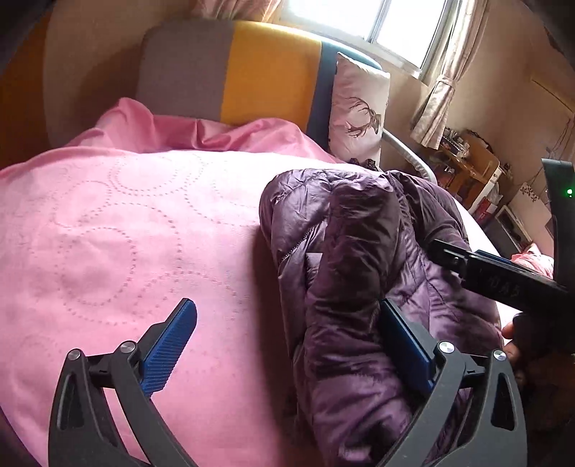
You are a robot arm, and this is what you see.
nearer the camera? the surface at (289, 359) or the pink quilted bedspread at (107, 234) Should be the surface at (289, 359).
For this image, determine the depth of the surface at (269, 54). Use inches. Its depth is about 25.7 in.
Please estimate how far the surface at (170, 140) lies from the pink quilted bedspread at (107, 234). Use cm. Somewhere around 67.9 cm.
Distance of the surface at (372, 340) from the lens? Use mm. Its depth is about 90 mm.
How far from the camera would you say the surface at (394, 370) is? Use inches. Around 3.0 in.
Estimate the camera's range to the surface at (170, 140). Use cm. Roughly 69.4 cm from the viewpoint.
